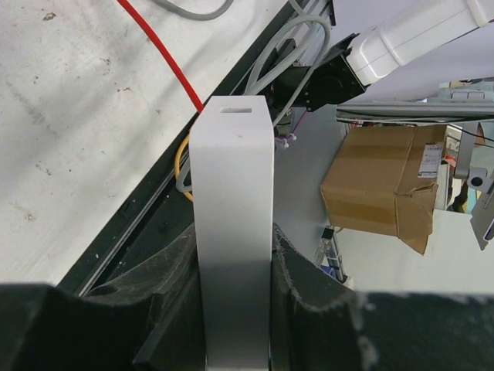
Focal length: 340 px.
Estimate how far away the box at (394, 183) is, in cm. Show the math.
True size ≈ 24.5 cm
Edges: (328, 173), (436, 190)
Size in pixels = √((436 - 328)² + (190 - 173)²) = 109 px
Depth = focal length × true size / size in pixels = 340 × 24.5 / 109 = 76.4 cm
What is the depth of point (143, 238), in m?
0.356
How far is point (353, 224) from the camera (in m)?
0.850
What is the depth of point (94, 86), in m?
0.286
